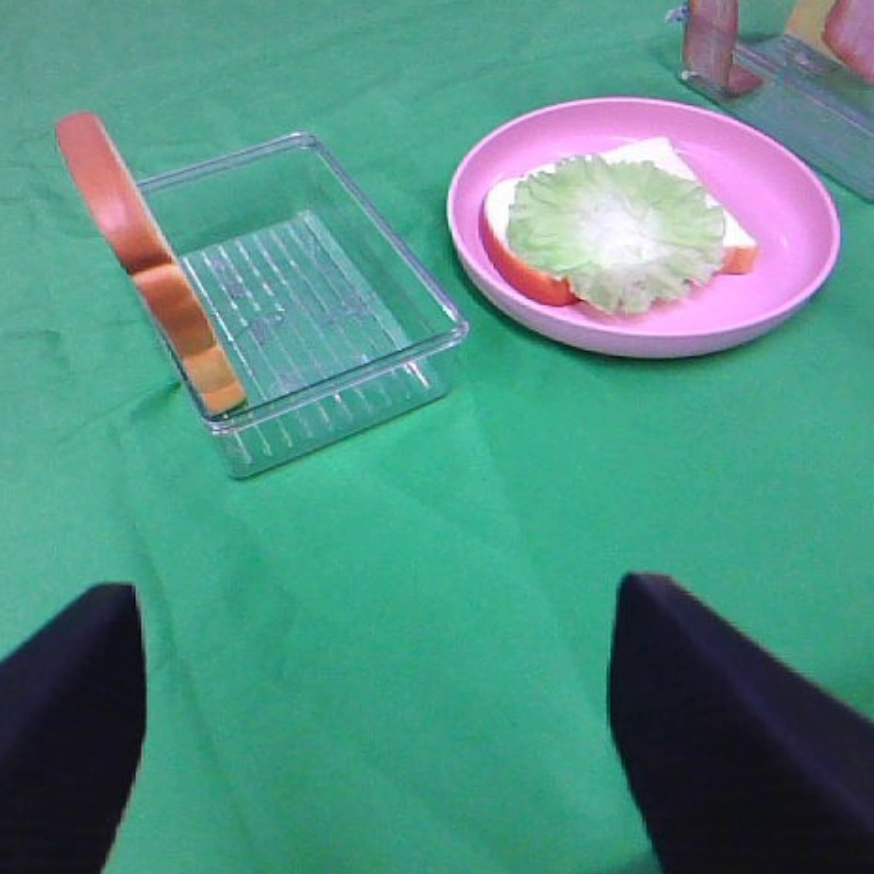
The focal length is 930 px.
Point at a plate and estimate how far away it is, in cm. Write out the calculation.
Pixel: (763, 185)
Opposite edges: (451, 226), (839, 226)
Size in pixels = 839 − 451 = 388 px
Physical size ≈ 20.7 cm
Depth = focal length × physical size / size in pixels = 930 × 20.7 / 388 = 49.6 cm
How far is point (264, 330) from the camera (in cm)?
50.9
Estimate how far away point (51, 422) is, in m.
0.474
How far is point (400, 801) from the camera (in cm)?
34.6
